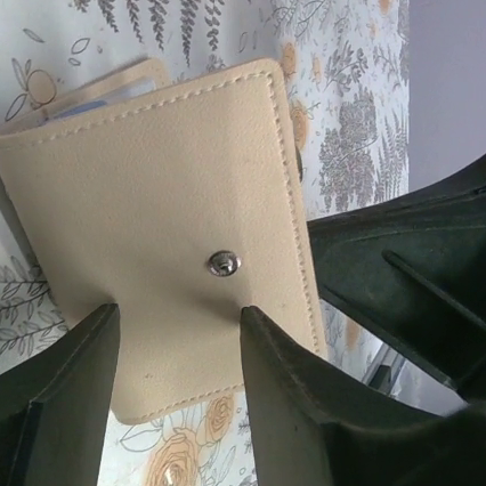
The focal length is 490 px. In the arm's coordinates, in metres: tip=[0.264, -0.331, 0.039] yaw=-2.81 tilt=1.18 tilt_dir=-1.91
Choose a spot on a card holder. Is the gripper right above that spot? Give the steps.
Card holder: at (153, 180)
Where the gripper would land: (180, 313)
Gap right in the picture ≈ -0.021 m
Gap up in the picture ≈ 0.038 m
Picture right, in the arm's axes = (cos(yaw), sin(yaw)) = (cos(-2.81), sin(-2.81)) = (-0.946, -0.326)
Picture up, in the arm's axes = (-sin(yaw), cos(yaw)) = (0.326, -0.946)
Move = gap right · picture right + gap up · picture up = -0.021 · (-0.946, -0.326) + 0.038 · (0.326, -0.946) = (0.032, -0.029) m
New position = tip + move = (0.264, -0.331) + (0.032, -0.029) = (0.296, -0.360) m
Distance to move = √(0.032² + (-0.029)²) = 0.043 m
Lined up (within 0.02 m)? 0.043 ≥ 0.02, so no
